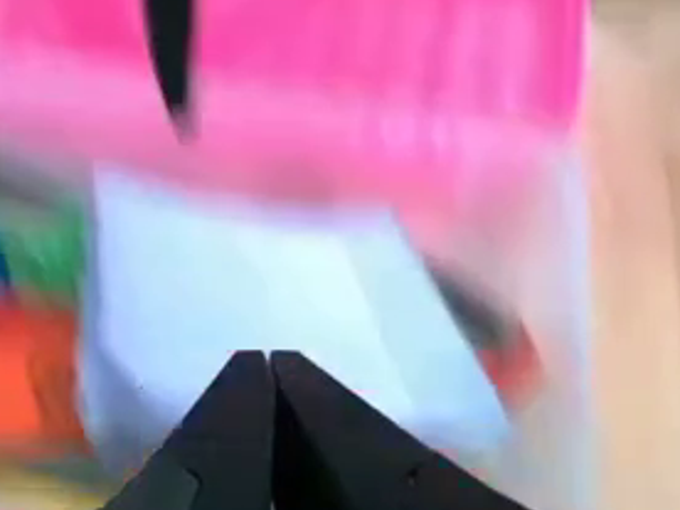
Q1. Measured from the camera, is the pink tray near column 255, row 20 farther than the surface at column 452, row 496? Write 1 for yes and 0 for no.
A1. 1

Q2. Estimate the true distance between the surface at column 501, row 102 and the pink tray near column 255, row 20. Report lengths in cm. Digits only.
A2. 9.2

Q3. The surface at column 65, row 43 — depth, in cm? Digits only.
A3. 26.4

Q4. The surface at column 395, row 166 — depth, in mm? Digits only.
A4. 231

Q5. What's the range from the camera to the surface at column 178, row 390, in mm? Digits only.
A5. 150

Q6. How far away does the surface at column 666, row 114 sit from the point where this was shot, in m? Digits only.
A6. 0.287

